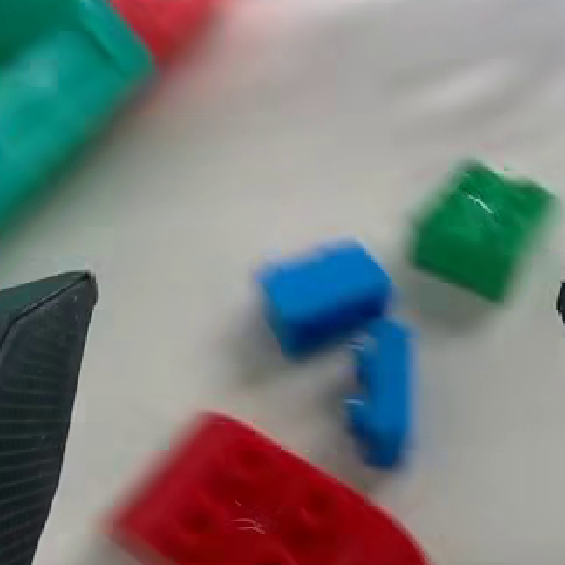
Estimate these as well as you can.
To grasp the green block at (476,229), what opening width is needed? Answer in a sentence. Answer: I'd estimate 3.0 centimeters.
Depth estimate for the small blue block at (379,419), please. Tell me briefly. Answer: About 15.4 centimeters.
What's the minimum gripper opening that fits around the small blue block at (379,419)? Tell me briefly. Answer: About 1.1 centimeters, judging by the image.
